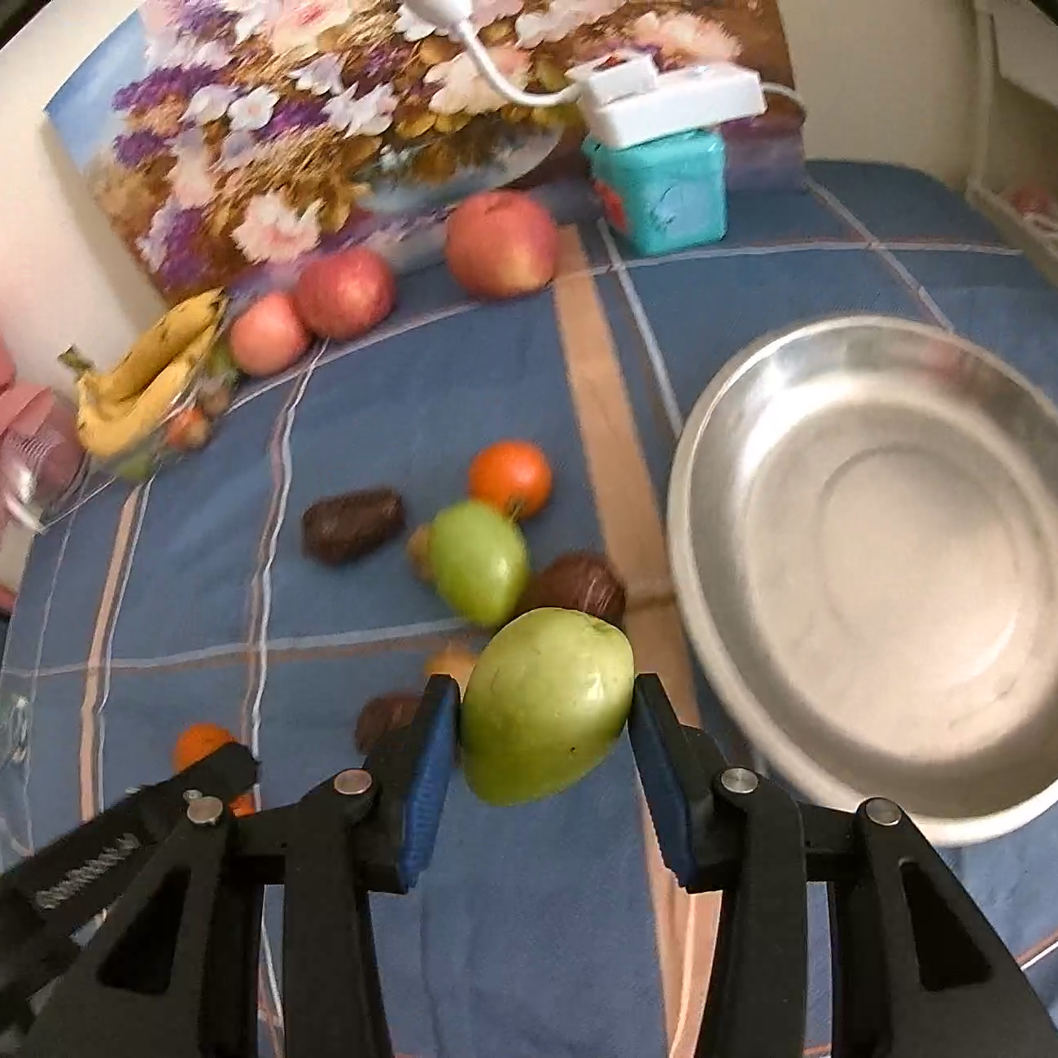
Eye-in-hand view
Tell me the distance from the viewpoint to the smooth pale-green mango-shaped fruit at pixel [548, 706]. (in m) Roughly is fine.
0.11 meters
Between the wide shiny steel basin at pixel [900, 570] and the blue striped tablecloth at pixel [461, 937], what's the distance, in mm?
234 millimeters
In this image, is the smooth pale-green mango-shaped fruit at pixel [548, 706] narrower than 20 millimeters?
No
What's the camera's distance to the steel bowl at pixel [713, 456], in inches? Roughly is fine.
7 inches
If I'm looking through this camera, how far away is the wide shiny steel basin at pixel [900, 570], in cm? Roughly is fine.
17 centimeters
